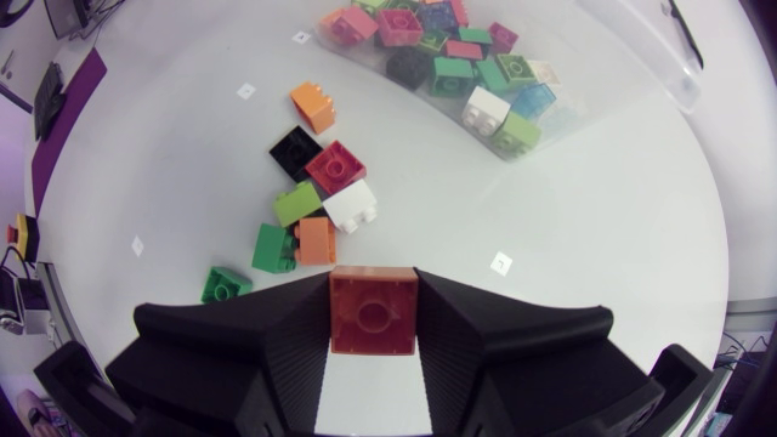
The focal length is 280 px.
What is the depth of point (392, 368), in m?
0.185
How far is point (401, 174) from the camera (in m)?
0.217
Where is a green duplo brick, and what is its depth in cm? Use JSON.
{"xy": [452, 71], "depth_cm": 16.5}
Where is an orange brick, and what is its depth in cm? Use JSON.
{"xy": [313, 105], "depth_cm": 19.7}
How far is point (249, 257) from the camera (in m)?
0.203
